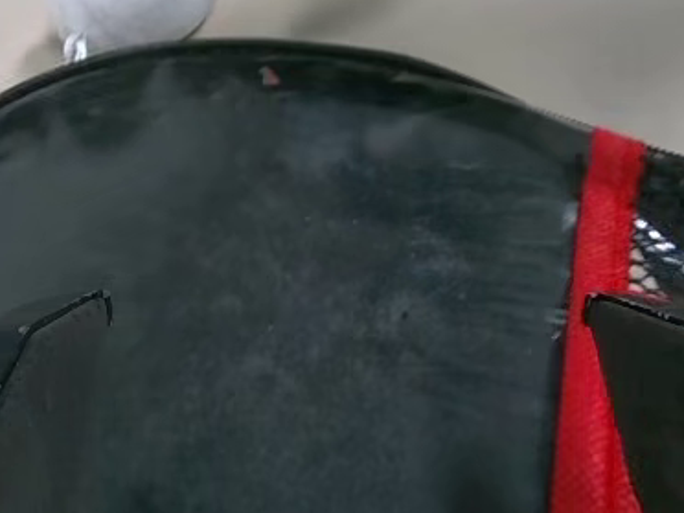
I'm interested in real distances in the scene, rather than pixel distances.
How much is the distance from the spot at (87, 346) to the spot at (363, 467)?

2.6 inches

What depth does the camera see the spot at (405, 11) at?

10.2 inches

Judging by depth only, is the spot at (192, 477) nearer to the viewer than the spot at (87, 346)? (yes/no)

no

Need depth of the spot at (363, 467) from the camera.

5.5 inches

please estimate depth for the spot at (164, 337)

6.2 inches

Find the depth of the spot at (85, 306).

3.6 inches

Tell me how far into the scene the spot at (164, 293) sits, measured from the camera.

6.5 inches

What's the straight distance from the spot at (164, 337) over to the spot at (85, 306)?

2.7 inches

